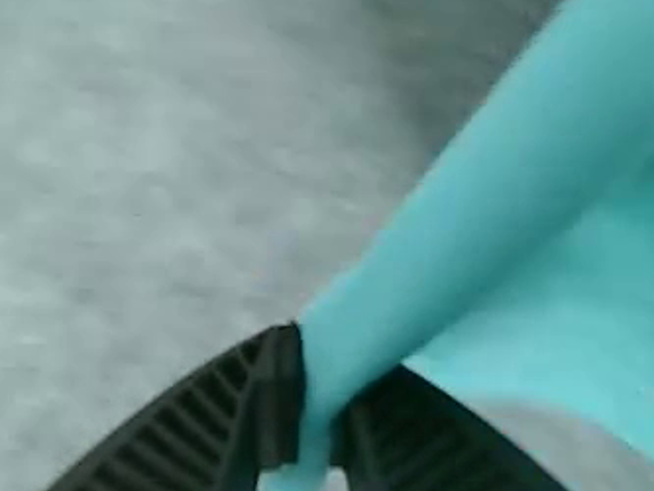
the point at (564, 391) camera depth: 7.5 in
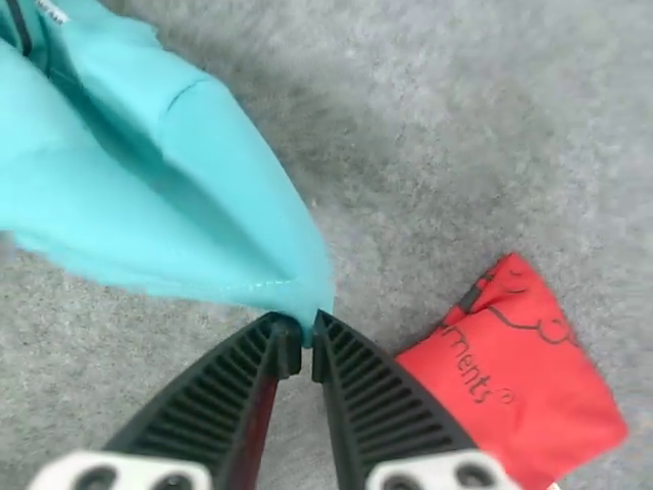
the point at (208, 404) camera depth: 3.7 in
